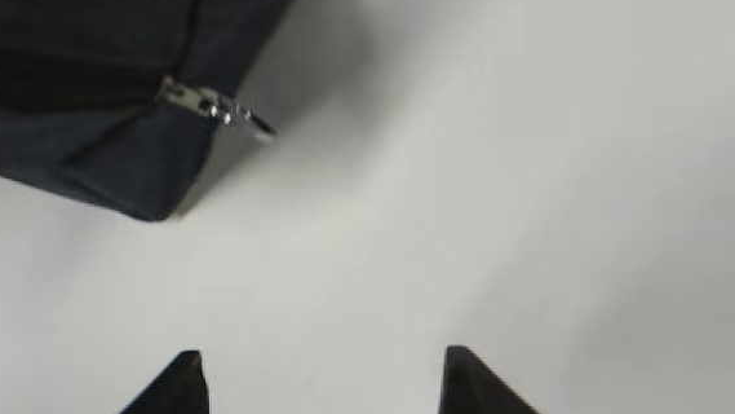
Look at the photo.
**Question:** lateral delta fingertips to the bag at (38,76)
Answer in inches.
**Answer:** left 2.2

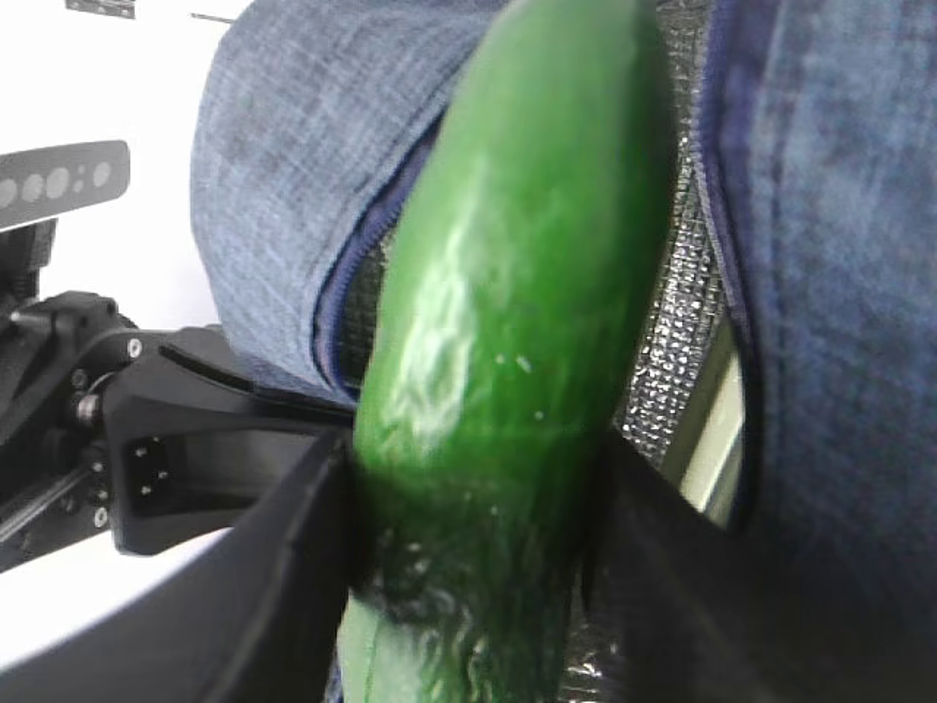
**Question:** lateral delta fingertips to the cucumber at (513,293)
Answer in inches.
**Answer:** right 0.2

